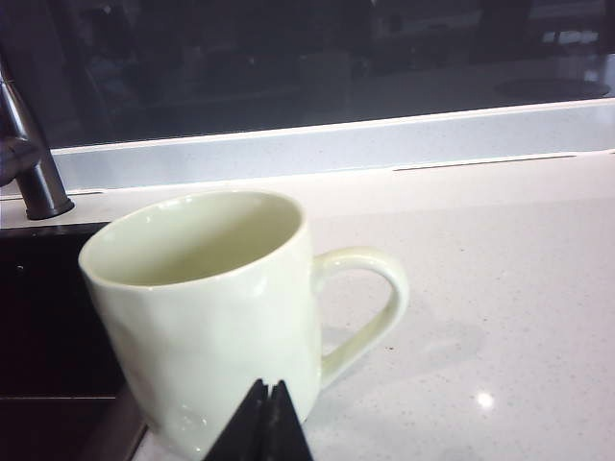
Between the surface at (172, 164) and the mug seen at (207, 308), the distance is 16.1 inches.
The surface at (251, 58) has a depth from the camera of 18.8 inches.
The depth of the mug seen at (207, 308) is 5.6 inches.
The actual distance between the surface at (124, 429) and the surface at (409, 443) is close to 5.0 inches.
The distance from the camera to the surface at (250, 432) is 3.2 inches.
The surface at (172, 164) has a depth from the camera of 20.3 inches.
